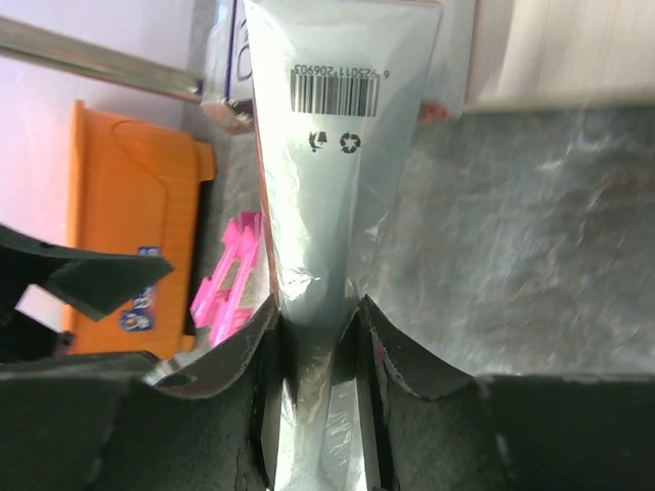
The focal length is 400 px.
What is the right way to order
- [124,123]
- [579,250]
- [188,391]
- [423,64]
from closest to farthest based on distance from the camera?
[188,391] → [423,64] → [579,250] → [124,123]

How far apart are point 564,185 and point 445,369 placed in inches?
7.10

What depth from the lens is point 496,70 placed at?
6.97 inches

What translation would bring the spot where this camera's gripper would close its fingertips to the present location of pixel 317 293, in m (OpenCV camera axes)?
(0.000, -0.008, -0.042)

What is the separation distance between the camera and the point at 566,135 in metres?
0.213

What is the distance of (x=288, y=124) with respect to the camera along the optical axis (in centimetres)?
9.1

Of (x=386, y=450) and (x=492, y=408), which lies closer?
(x=492, y=408)

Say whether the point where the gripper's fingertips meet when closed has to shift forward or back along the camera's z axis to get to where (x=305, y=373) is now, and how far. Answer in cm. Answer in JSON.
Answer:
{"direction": "back", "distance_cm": 3.0}

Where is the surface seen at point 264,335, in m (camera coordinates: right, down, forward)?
(-0.015, 0.022, 0.101)

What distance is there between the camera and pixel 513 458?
0.031 metres

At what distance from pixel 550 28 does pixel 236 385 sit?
17.8cm

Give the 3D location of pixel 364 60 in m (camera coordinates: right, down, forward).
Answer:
(0.008, -0.040, 0.085)

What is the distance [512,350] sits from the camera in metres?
0.234

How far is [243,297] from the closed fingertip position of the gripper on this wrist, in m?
0.291

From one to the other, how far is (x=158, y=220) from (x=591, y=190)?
0.473 m

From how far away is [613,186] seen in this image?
0.196 meters

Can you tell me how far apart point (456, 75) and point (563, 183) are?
0.089 metres

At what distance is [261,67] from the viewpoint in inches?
3.45

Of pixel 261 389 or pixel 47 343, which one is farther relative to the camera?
pixel 47 343

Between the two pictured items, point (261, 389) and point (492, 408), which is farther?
point (261, 389)

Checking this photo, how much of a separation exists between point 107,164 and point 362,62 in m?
0.471

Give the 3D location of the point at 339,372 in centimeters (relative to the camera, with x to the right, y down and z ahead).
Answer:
(0.4, 3.9, 12.2)

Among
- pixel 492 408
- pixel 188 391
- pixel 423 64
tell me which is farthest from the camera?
pixel 423 64

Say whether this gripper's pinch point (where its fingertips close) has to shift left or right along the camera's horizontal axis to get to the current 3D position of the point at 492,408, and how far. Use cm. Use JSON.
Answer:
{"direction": "right", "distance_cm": 1.6}

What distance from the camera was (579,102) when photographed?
158 millimetres

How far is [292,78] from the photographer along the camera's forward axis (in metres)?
0.087

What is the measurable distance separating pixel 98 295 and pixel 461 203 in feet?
0.841
